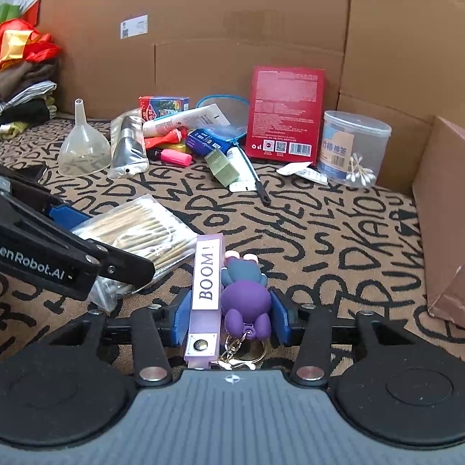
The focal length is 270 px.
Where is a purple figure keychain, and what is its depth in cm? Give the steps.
Pixel: (245, 297)
Endpoints: (220, 295), (270, 295)
Apparent size = 270 - 220 = 50 px
Real size: about 2.4 cm
Depth = focal length * real size / apparent size = 270 * 2.4 / 50 = 13.0 cm
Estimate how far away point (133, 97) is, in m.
0.487
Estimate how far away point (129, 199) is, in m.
0.270
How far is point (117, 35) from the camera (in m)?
0.416
